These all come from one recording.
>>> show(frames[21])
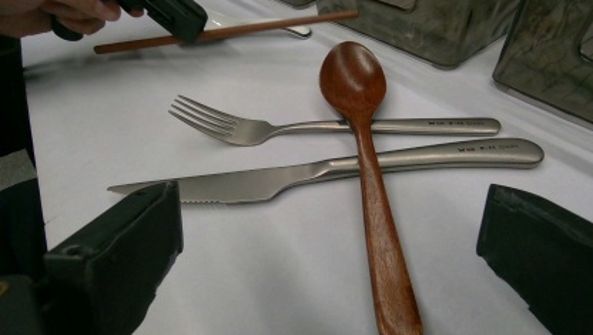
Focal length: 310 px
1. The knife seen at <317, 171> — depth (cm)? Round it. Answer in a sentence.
The distance from the camera to the knife seen at <317, 171> is 16 cm.
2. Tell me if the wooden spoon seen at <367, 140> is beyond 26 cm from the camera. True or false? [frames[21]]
False.
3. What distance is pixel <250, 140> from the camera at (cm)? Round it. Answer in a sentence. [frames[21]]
The distance from the camera to pixel <250, 140> comes out to 19 cm.
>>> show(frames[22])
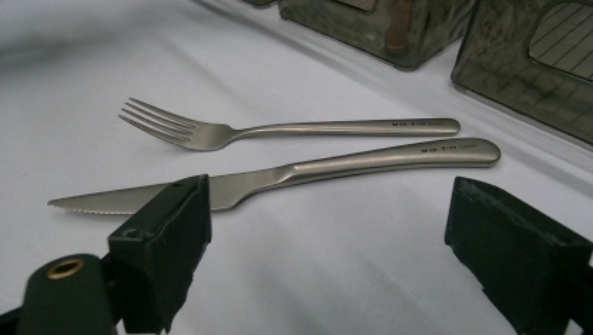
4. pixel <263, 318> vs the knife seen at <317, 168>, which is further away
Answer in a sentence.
Between pixel <263, 318> and the knife seen at <317, 168>, the object deeper in the scene is the knife seen at <317, 168>.
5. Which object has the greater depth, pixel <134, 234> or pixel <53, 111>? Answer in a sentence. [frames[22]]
Of pixel <134, 234> and pixel <53, 111>, the one farther from the camera is pixel <53, 111>.
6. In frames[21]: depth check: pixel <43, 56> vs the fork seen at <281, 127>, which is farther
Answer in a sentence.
When pixel <43, 56> and the fork seen at <281, 127> are compared by camera distance, the farther is pixel <43, 56>.
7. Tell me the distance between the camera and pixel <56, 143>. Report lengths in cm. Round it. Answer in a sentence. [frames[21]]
The distance from the camera to pixel <56, 143> is 23 cm.
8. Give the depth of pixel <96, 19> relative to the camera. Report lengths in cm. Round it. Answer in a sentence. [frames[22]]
Pixel <96, 19> appears at a camera distance of 34 cm.
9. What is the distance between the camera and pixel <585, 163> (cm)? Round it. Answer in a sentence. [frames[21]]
From the look of it, pixel <585, 163> is 15 cm from the camera.
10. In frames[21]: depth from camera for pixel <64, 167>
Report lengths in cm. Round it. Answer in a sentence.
The range from the camera to pixel <64, 167> is 21 cm.
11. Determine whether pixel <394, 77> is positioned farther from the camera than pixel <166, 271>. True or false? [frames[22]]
True.
